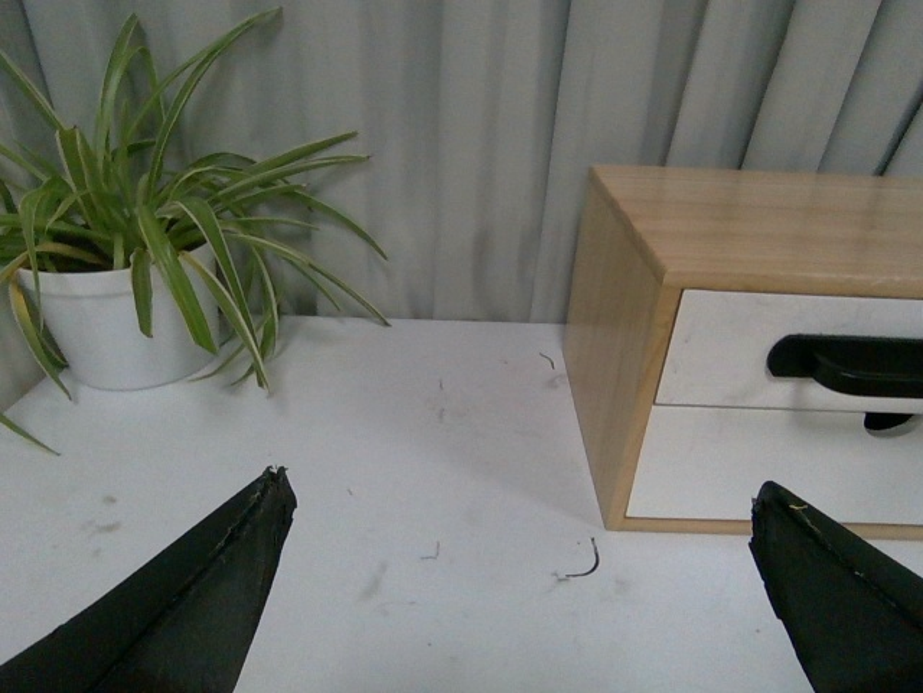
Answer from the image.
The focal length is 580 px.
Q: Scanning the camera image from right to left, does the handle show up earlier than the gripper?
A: yes
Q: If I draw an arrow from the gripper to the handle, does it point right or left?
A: right
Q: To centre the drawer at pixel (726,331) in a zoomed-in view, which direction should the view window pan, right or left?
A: right
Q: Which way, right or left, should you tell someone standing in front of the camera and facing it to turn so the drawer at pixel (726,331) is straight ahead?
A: left
